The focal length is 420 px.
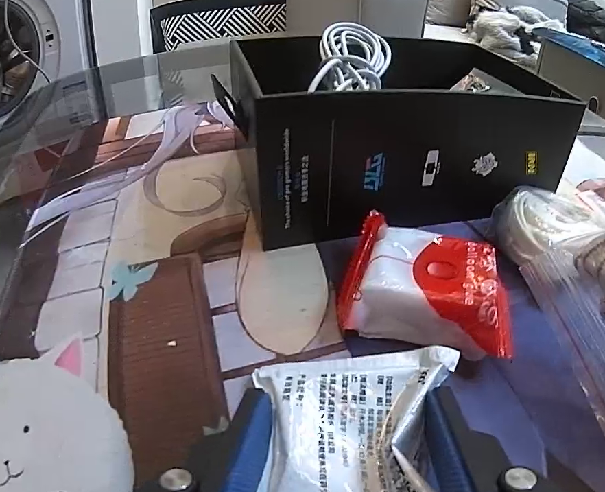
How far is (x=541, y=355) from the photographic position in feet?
0.48

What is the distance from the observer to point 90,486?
0.11 m

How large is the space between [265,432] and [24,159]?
0.33m

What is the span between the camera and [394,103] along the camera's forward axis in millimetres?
165

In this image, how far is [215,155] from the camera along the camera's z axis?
27.6 cm

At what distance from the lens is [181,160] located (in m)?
0.27

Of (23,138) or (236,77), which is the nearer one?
(236,77)

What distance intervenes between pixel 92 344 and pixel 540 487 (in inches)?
6.43

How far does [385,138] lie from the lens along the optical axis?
0.17 metres

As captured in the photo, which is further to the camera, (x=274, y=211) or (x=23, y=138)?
(x=23, y=138)

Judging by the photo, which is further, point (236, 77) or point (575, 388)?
point (236, 77)

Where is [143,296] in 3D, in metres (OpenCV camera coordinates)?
(-0.071, 0.021, 0.177)

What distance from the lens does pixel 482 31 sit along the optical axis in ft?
3.59

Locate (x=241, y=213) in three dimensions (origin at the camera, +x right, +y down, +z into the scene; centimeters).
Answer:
(-3.3, -1.8, 22.4)

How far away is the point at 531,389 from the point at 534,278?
2.20 inches

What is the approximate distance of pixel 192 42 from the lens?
4.902 ft

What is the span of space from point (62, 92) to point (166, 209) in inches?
14.81

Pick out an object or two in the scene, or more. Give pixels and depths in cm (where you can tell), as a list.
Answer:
- coiled white cable (353, 64)
- open black box (408, 163): 18.6 cm
- printed cartoon mat (92, 259): 19.7 cm
- white foil packet (353, 472): 9.6 cm
